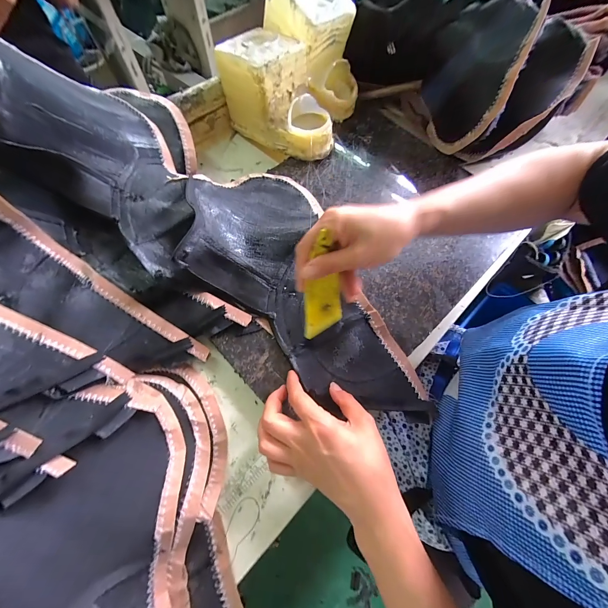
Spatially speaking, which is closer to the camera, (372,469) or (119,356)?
(372,469)

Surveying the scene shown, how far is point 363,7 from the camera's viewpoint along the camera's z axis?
42.0 cm

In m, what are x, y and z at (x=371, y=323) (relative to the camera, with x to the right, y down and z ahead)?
(0.084, 0.025, 0.342)

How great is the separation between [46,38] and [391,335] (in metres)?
1.006

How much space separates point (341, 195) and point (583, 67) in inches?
14.22

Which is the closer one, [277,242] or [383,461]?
[383,461]

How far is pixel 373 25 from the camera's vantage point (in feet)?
1.448

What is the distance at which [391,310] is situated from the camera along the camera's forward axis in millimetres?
365

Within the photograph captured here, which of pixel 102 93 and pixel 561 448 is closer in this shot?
pixel 561 448

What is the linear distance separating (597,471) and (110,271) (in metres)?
0.454

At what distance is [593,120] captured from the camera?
55.4 cm

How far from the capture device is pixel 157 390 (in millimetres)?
320

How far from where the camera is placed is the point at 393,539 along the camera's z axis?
21.4 cm

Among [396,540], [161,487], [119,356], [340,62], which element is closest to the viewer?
[396,540]

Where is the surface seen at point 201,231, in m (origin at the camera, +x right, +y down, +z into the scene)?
(-0.117, -0.082, 0.310)

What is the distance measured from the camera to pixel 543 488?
17.2 cm

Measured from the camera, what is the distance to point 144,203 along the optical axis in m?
0.362

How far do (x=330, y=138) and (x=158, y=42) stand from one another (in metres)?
1.526

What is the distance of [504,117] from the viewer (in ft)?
1.310

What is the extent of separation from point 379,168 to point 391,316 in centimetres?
26.5

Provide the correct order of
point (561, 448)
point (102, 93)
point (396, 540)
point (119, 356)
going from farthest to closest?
1. point (102, 93)
2. point (119, 356)
3. point (396, 540)
4. point (561, 448)

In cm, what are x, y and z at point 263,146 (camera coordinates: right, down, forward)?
(-7.3, -28.1, 48.5)

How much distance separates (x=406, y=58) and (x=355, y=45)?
3.61 inches
